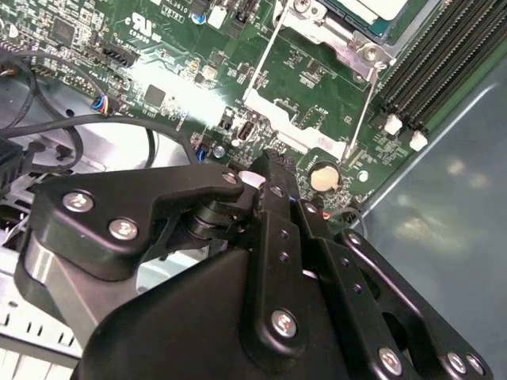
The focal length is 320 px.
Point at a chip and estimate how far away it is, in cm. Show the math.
Location: (62, 33)
Edge pixels: (53, 27), (72, 37)
Apparent size = sqrt((72 - 53)^2 + (37 - 27)^2) = 21 px
Real size: about 1.1 cm
Depth = focal length * real size / apparent size = 320 * 1.1 / 21 = 16.8 cm
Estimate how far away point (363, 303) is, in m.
0.080
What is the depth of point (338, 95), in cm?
19.0
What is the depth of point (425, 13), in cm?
16.4
